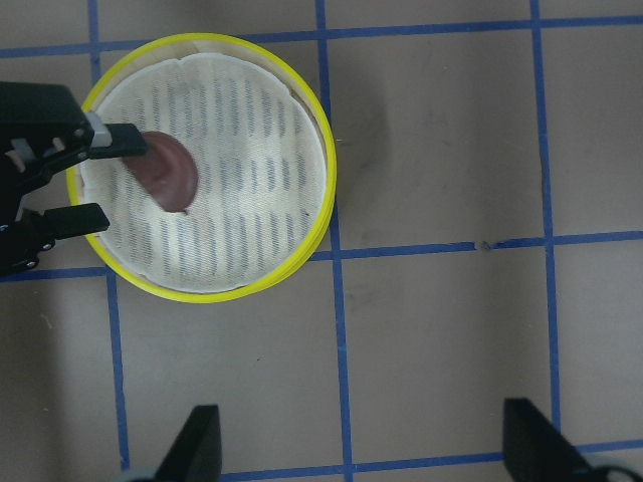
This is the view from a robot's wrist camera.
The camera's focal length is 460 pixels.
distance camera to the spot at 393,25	50 centimetres
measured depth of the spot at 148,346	50 centimetres
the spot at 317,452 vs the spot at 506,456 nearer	the spot at 506,456
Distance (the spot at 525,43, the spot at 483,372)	37 centimetres
